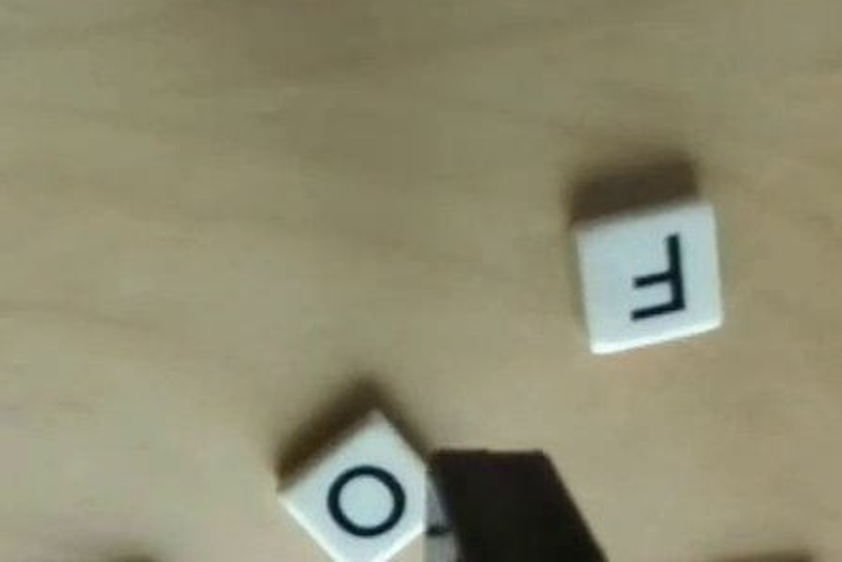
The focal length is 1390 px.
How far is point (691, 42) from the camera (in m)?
0.180
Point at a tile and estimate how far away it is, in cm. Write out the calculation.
Location: (648, 254)
Endpoints: (581, 290), (717, 265)
Apparent span = √((717 − 581)² + (290 − 265)²) = 138 px
Actual span ≈ 1.9 cm
Depth = focal length × actual span ÷ apparent span = 1390 × 1.9 ÷ 138 = 19.1 cm
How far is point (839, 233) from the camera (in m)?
0.192
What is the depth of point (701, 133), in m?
0.185
